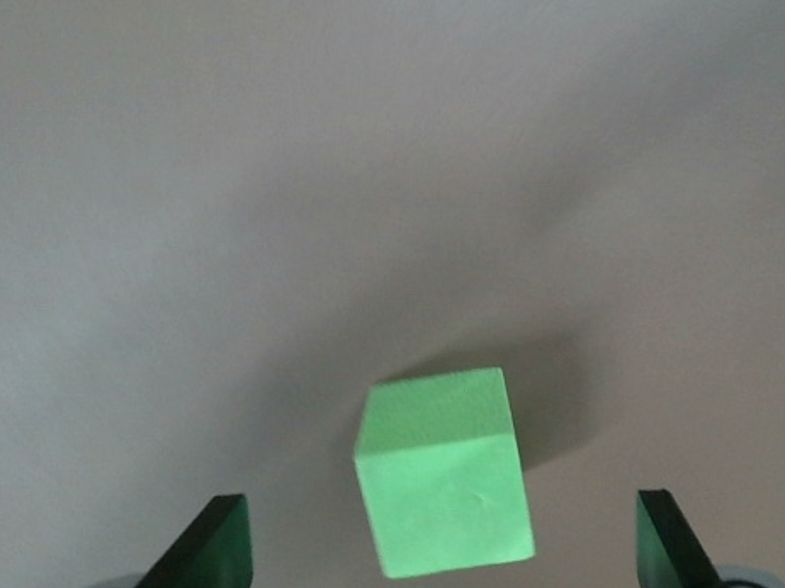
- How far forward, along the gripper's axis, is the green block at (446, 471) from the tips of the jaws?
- 2.3 inches.
